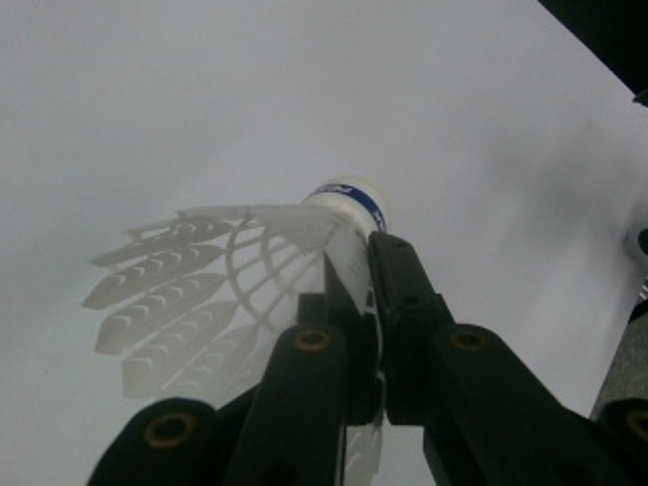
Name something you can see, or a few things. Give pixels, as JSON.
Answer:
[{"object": "white shuttlecock", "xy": [227, 266]}]

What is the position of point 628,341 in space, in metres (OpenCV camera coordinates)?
(0.846, 0.272, 1.213)

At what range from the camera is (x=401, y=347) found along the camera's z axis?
77 mm

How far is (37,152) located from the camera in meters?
0.23

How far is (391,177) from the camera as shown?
0.985 feet

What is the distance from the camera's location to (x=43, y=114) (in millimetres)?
235

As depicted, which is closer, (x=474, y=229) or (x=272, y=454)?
(x=272, y=454)

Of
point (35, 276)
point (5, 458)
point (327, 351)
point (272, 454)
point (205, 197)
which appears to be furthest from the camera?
point (205, 197)

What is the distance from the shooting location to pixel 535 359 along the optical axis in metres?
0.29

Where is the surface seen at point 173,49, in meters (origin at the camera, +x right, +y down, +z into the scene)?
(-0.094, -0.121, 0.273)

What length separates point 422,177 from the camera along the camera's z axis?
0.31 m

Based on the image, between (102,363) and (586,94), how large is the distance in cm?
43.3

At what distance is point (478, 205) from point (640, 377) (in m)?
1.22

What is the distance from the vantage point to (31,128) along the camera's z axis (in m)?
0.23

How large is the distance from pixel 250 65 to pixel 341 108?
67 millimetres

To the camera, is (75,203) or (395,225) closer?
(75,203)

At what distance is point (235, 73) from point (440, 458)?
0.27 m

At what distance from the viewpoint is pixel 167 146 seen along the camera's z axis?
9.97 inches
